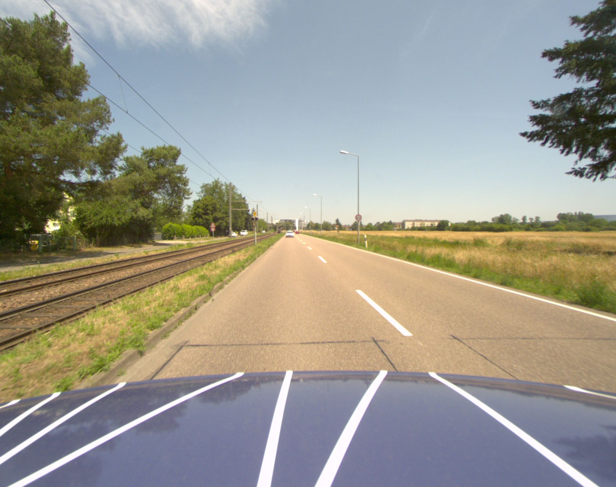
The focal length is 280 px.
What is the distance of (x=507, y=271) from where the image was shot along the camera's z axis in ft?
31.7

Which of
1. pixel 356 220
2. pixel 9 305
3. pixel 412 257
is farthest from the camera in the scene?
pixel 356 220

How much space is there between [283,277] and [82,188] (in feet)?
65.6

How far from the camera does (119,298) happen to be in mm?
8024

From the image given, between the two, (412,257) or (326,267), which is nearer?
(326,267)

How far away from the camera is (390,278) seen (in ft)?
30.6

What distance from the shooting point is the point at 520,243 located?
25980mm

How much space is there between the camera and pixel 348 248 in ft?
79.3

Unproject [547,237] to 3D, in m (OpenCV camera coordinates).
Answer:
(20.86, -0.54, 25.94)

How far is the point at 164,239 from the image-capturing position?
48.5 metres

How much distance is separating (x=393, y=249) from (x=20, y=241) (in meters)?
26.7

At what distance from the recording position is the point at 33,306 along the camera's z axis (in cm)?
687

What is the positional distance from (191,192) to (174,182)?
2.51 meters

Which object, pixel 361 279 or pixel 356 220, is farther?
pixel 356 220

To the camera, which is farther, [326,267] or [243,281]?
[326,267]

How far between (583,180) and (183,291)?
82.1 feet

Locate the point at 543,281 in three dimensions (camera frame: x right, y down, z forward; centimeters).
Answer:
(662, 104, 842)

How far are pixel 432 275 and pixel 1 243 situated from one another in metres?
25.4

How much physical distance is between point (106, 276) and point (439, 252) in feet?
52.1

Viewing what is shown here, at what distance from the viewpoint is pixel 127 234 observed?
105 feet

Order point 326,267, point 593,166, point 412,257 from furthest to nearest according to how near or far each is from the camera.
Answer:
point 593,166, point 412,257, point 326,267

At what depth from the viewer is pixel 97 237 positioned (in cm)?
2647

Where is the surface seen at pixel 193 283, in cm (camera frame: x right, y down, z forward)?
(-345, 119, 815)
